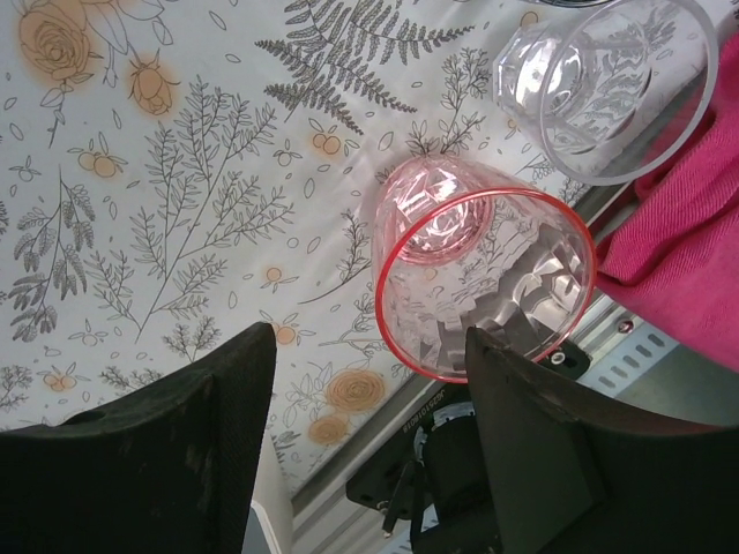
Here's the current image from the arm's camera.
Q: What's the camera depth reading for point <591, 342>, in cm? A rough figure will do.
A: 30 centimetres
Q: Give me the difference in range between point <125, 374> and point <432, 97>, the first being farther. [cm] A rough figure will do.
A: 6 centimetres
Q: Give me the range from the camera to point <535, 471>. [cm] A rough figure will do.
A: 9 centimetres
